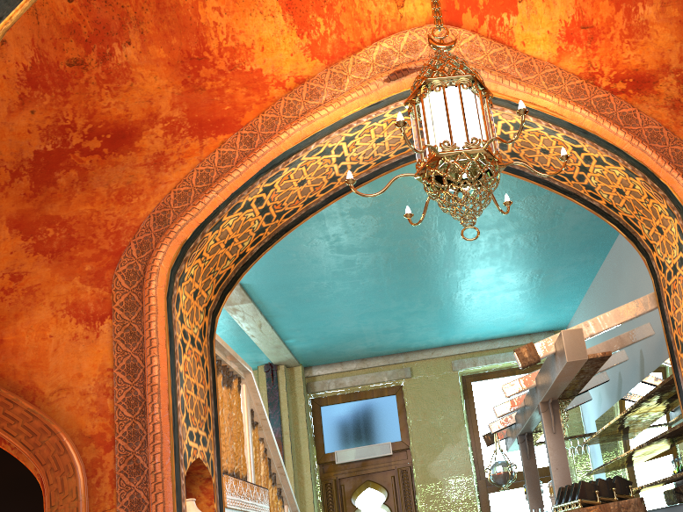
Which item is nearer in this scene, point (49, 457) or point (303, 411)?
point (49, 457)

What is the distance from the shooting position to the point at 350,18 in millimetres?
5559

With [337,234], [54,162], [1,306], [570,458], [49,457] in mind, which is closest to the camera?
[49,457]

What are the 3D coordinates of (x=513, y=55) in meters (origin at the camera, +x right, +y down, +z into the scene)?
(1.21, -1.46, 5.48)

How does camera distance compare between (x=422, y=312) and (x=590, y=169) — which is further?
(x=422, y=312)

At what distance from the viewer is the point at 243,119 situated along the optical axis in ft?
18.4

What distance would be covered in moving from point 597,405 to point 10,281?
27.1 feet

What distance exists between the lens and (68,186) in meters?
5.55

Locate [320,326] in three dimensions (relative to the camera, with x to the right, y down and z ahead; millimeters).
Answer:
(-277, 993, 10896)

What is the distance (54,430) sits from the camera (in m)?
4.90

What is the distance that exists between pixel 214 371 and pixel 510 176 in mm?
3203

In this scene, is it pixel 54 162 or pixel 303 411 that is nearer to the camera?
pixel 54 162

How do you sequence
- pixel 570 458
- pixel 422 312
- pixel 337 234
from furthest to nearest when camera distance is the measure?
1. pixel 570 458
2. pixel 422 312
3. pixel 337 234

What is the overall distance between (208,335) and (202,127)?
1.55 meters

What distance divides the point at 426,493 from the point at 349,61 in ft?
27.1

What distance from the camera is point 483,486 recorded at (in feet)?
38.9

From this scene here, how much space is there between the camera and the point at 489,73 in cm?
543

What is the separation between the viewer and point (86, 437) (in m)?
4.90

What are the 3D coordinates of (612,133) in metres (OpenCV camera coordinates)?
(1.89, -0.90, 5.20)

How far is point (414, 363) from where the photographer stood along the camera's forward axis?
12706 millimetres

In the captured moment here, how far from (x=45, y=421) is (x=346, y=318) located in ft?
19.8

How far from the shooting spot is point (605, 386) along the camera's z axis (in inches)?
401

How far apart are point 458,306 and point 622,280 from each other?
8.67ft
